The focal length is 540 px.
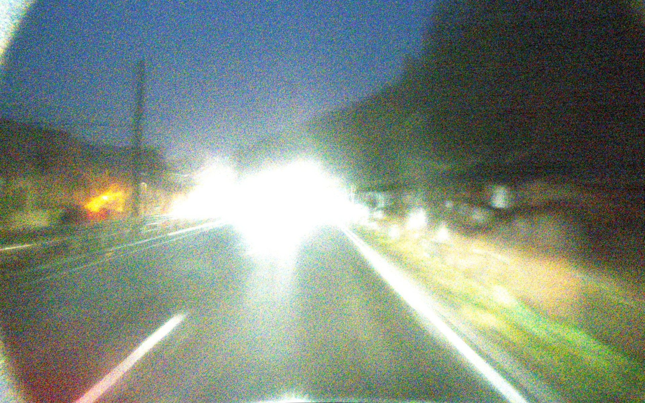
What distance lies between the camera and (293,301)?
824 centimetres

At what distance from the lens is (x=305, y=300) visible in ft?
27.0

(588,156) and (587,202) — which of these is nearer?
(587,202)

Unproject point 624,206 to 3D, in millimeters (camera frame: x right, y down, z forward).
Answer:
(2861, 71, 5241)

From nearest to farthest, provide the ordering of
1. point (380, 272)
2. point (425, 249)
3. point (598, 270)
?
point (598, 270)
point (380, 272)
point (425, 249)

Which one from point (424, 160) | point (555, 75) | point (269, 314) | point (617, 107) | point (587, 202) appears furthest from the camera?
point (424, 160)

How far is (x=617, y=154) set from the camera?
10643 millimetres

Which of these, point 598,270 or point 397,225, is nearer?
point 598,270

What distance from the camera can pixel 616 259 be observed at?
210 inches

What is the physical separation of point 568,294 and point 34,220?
7267cm

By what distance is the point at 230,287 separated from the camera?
957 cm

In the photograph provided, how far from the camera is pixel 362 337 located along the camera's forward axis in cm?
643

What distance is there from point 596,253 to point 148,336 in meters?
4.88

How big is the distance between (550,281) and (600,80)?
961 centimetres

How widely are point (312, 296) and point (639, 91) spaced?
9.88 m

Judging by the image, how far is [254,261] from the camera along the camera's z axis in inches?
535

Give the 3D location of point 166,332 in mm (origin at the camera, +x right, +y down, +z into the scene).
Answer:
(-1856, 1477, 6236)

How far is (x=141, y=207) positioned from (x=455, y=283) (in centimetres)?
2684

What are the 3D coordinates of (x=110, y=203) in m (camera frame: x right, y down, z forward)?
(-11.11, 0.23, 27.68)

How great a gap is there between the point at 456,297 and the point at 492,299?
0.64 meters

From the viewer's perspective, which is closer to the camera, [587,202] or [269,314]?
[587,202]

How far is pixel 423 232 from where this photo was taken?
570 inches

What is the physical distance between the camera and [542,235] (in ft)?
23.1
